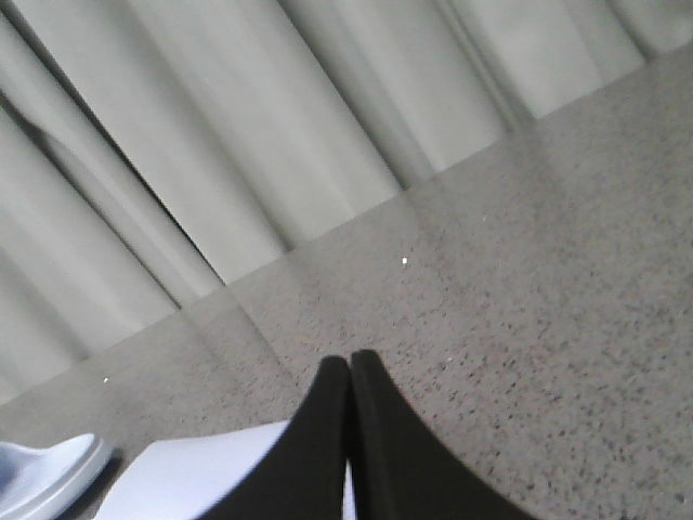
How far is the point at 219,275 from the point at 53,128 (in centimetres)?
26.1

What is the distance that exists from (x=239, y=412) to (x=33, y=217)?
49.9cm

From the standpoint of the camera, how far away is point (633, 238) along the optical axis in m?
0.296

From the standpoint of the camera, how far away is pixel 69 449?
387 millimetres

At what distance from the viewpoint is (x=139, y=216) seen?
2.206 ft

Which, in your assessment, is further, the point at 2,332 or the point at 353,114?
the point at 2,332

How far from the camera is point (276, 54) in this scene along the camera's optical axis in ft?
1.939

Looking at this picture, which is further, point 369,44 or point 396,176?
point 396,176

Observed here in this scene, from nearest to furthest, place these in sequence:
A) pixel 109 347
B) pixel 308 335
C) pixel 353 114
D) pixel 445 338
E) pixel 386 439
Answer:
pixel 386 439 → pixel 445 338 → pixel 308 335 → pixel 353 114 → pixel 109 347

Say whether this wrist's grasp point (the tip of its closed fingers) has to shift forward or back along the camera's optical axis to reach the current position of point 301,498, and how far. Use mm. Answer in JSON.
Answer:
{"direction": "back", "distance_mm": 52}

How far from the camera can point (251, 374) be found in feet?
1.362

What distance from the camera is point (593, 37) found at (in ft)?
1.803

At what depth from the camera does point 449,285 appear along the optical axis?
365 mm

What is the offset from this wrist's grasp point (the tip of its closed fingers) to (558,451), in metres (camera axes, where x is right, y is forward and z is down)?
(0.078, 0.086, 0.045)

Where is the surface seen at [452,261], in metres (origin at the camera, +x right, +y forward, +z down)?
(0.075, 0.395, 0.009)

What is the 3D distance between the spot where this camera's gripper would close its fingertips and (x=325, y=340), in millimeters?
280

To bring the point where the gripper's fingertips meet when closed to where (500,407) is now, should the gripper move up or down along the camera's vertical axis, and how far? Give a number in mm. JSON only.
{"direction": "down", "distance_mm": 39}

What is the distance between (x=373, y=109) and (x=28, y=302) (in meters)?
0.557

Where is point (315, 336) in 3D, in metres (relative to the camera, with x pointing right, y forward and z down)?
(-0.027, 0.412, 0.068)

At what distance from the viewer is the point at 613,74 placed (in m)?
0.561

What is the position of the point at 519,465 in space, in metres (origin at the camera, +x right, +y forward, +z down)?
(0.065, 0.207, 0.084)

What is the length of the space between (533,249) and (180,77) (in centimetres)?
46.0

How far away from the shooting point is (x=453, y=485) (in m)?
0.067

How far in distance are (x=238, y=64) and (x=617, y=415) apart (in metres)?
0.533

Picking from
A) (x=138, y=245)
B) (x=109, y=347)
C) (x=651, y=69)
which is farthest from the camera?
(x=109, y=347)

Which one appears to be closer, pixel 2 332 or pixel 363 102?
pixel 363 102

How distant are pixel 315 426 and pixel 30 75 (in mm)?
679
